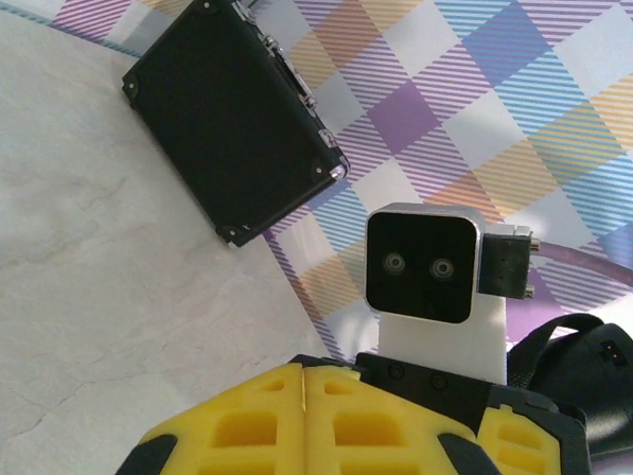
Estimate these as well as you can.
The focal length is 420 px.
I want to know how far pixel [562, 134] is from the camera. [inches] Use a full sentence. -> The camera depth at pixel [562, 134] is 23 inches.
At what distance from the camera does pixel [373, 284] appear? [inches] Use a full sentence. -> Along the camera's viewing axis, pixel [373, 284] is 6 inches out.
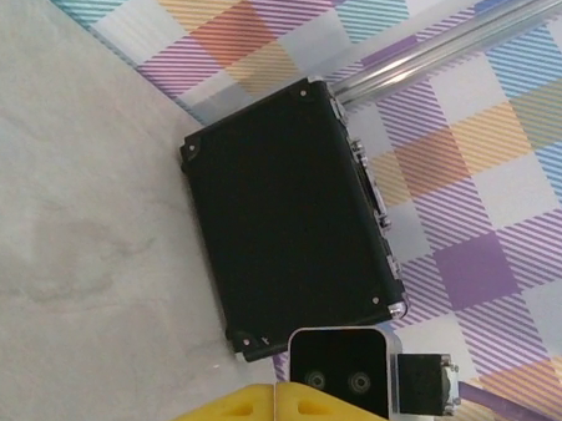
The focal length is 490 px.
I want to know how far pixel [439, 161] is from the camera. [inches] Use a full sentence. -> The camera depth at pixel [439, 161] is 29 inches.
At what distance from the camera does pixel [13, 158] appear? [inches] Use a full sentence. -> Along the camera's viewing axis, pixel [13, 158] is 15 inches out.
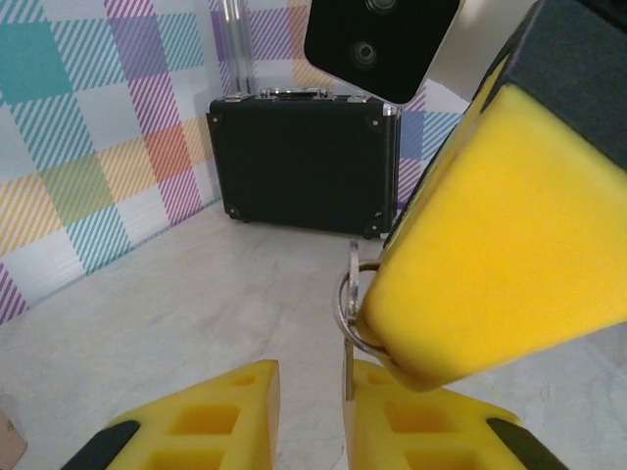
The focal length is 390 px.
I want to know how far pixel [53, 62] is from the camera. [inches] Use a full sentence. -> The camera depth at pixel [53, 62] is 20 inches.
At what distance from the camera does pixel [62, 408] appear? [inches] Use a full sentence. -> Along the camera's viewing axis, pixel [62, 408] is 15 inches out.
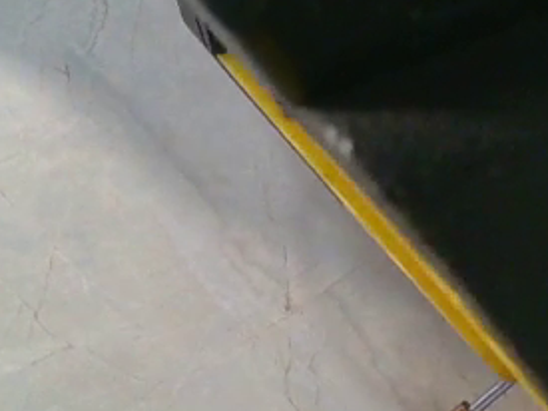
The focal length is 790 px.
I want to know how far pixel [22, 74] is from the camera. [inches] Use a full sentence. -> The camera depth at pixel [22, 74] is 11 inches.
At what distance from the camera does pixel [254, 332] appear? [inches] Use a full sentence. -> Along the camera's viewing axis, pixel [254, 332] is 11 inches out.
